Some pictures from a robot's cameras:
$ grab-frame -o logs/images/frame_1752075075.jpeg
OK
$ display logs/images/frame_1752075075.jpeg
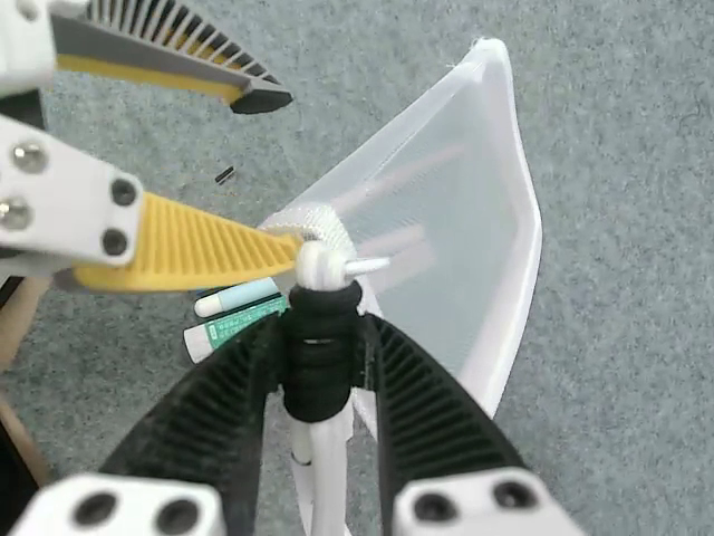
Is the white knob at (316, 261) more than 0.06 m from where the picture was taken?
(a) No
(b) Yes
b
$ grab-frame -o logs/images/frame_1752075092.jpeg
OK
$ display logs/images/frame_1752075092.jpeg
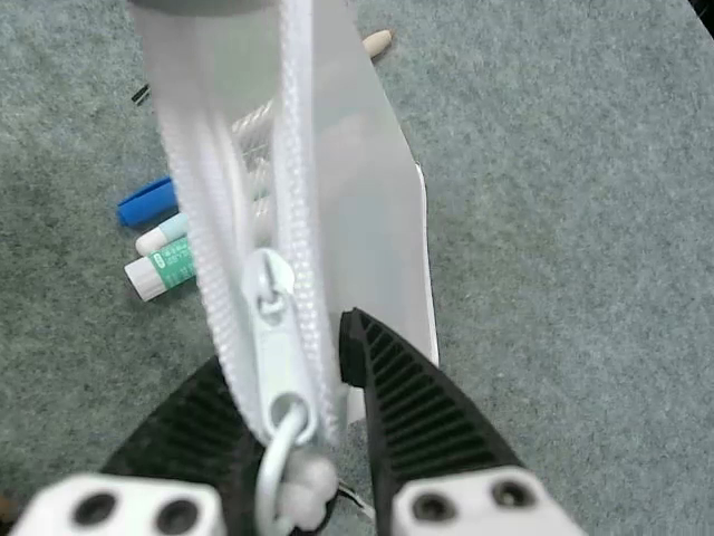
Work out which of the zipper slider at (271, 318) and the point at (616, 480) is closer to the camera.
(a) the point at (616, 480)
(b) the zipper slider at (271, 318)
b
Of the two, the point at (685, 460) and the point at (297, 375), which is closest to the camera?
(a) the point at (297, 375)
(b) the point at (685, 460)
a
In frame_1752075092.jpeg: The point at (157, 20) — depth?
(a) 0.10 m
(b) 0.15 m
a
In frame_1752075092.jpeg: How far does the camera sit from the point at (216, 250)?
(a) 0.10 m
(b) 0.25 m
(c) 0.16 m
a
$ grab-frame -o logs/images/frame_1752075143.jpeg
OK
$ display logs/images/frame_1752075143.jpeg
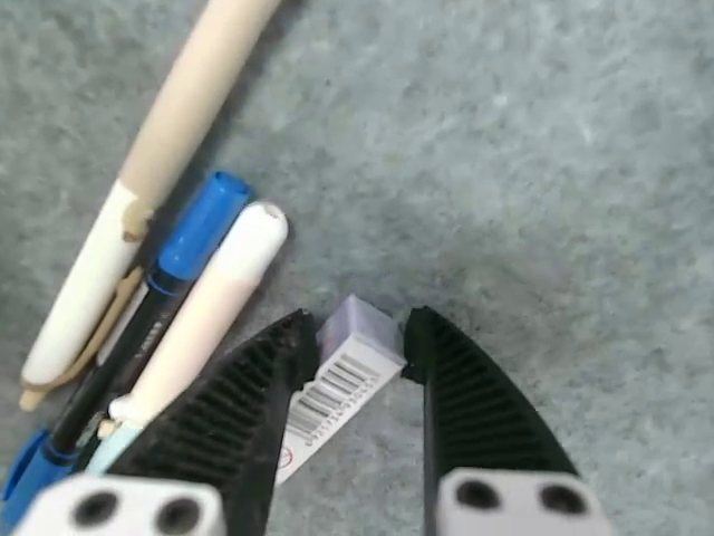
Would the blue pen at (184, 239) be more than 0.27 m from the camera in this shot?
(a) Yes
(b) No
b
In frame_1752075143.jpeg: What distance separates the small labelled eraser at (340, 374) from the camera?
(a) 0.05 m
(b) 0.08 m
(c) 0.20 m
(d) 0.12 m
d
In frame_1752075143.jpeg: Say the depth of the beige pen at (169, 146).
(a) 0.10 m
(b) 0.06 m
a
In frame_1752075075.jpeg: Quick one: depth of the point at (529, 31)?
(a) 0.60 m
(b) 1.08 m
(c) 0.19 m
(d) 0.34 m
d
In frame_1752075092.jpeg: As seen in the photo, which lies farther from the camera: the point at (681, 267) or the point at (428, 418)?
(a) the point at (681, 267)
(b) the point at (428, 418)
a
